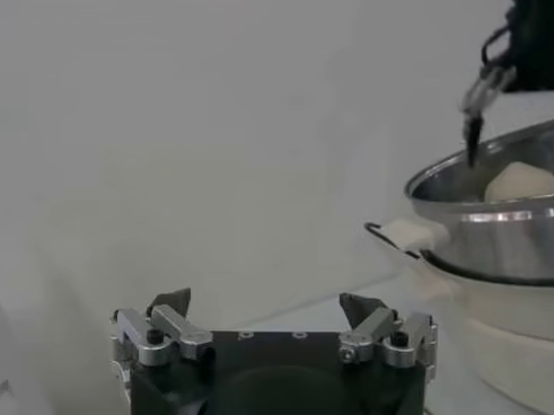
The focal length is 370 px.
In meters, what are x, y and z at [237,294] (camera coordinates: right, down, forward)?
(-0.077, 0.169, 0.714)

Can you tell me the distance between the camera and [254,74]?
0.655 metres

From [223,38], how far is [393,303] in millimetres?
545

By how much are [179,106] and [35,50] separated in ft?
0.906

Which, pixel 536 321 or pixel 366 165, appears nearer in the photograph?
pixel 536 321

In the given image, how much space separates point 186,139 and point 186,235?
0.582 feet

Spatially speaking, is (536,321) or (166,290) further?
(166,290)

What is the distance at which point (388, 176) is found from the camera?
2.264 ft

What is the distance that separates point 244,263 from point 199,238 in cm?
9.8

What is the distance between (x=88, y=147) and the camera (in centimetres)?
65.6

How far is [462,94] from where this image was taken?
0.672 m

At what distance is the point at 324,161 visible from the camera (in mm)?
682

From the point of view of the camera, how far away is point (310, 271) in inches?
28.12

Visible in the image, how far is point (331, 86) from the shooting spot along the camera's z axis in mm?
662

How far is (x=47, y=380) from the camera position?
0.715m

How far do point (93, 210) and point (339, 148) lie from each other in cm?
46.9

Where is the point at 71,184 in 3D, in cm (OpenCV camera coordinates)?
(-38.3, -4.3, 66.3)

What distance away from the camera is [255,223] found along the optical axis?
27.31 inches

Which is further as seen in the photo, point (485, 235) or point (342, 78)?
point (342, 78)

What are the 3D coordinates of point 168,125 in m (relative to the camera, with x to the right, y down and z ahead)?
(-0.196, -0.147, 0.659)

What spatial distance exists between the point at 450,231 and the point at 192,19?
544 millimetres
